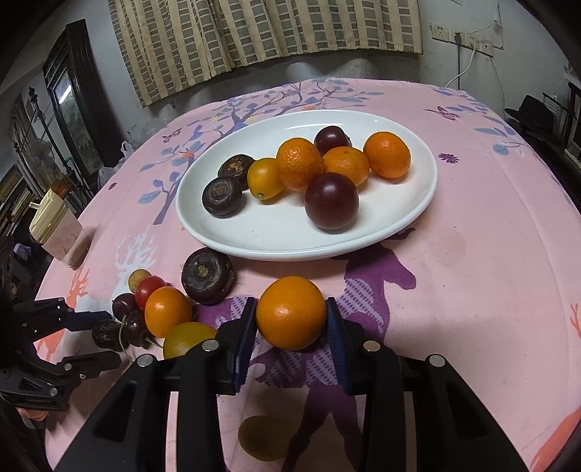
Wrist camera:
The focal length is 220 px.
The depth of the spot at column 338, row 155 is 17.2 centimetres.
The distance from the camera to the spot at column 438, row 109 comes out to 30.3 centimetres.
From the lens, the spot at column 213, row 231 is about 18.0 centimetres away.
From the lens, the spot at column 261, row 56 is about 63.3 centimetres away.
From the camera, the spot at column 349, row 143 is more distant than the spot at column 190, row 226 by 4.1 centimetres.
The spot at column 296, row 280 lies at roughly 11.7 centimetres from the camera.
